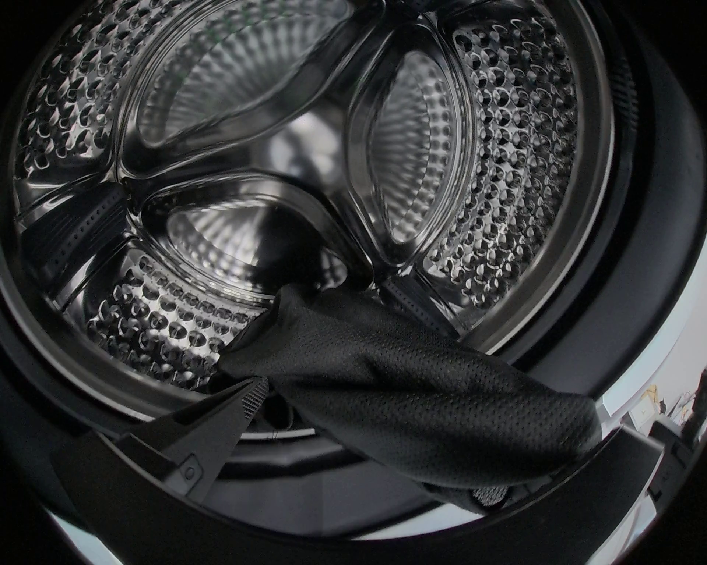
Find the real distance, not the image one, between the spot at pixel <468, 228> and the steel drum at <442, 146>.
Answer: Around 14.6 centimeters, point to point.
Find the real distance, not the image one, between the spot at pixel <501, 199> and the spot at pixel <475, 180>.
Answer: Around 5.7 centimeters, point to point.
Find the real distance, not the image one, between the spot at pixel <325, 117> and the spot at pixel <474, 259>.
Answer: Around 27.0 centimeters, point to point.
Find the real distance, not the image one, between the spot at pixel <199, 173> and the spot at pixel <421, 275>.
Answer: Around 35.9 centimeters, point to point.
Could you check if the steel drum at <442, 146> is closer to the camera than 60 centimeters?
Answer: Yes.
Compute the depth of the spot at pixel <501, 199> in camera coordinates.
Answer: About 21.6 centimeters from the camera.
